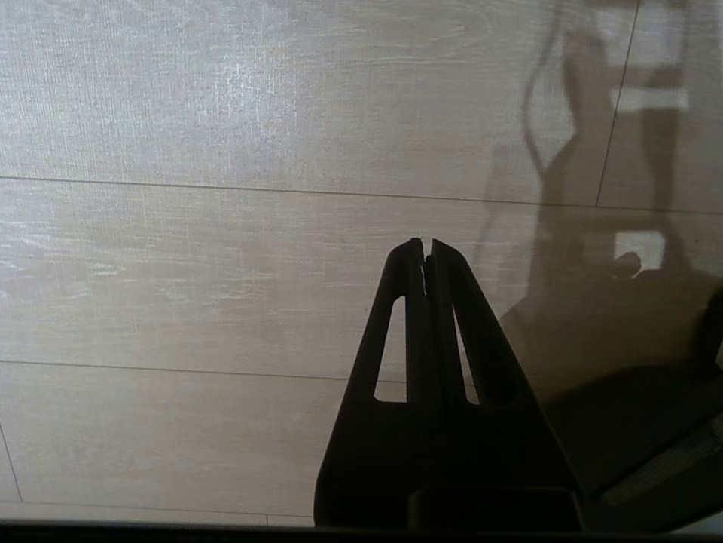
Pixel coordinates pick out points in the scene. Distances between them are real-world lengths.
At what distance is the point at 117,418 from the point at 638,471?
51.6cm

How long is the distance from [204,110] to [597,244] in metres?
0.374

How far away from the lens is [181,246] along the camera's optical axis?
1.547 feet

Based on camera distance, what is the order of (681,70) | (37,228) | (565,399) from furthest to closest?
1. (565,399)
2. (37,228)
3. (681,70)

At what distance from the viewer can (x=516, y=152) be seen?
42.3cm

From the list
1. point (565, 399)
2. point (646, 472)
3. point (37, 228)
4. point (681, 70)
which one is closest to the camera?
point (646, 472)

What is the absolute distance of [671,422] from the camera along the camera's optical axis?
0.308m

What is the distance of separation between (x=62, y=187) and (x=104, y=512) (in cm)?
40.1

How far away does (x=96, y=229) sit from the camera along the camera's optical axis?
471mm

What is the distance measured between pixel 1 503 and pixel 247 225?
49.3 cm

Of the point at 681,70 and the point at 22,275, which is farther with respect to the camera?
the point at 22,275

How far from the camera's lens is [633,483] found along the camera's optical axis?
29.9 centimetres

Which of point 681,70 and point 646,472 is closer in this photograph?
point 646,472

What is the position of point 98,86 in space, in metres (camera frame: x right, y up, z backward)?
(-0.223, 0.157, -0.423)

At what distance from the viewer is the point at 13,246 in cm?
48.3

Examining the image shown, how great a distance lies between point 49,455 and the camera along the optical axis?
57.9 centimetres

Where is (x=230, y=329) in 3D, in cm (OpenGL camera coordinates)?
(-13.2, -5.8, -50.1)

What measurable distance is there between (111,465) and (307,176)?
0.421m

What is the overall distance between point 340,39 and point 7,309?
428mm

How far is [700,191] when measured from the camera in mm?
425

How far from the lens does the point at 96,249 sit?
47.8 cm

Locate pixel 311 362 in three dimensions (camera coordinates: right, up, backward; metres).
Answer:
(-0.051, -0.094, -0.510)

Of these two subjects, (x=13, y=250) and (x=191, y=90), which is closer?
(x=191, y=90)
